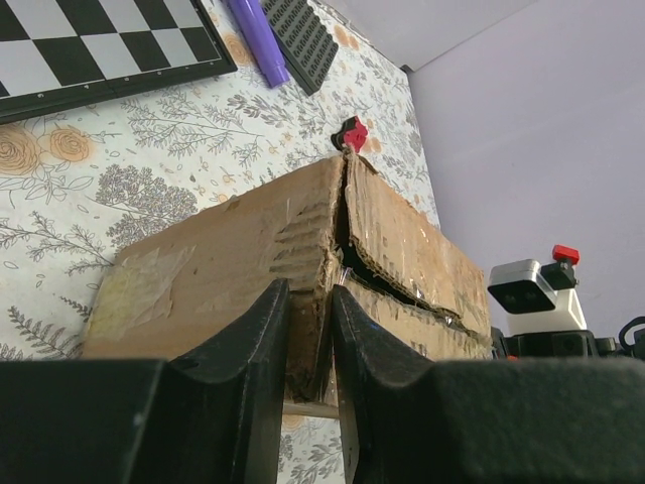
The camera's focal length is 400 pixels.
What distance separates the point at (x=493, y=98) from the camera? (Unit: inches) Its depth is about 31.8 in.
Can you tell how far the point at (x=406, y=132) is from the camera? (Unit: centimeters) Depth: 80.4 cm.
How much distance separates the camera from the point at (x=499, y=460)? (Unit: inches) About 1.2 in from the camera.
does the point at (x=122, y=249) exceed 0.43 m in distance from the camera no
